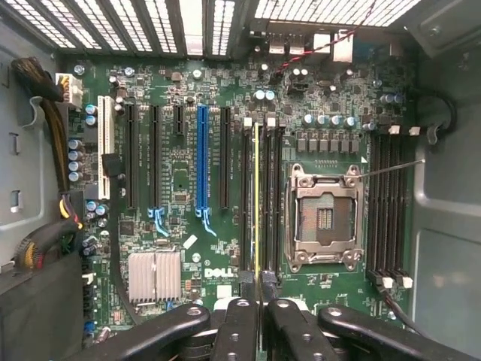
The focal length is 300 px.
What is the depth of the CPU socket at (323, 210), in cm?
28.3
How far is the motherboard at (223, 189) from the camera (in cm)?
27.9
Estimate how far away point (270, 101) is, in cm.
27.1
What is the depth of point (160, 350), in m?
0.086
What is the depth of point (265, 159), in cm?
27.1
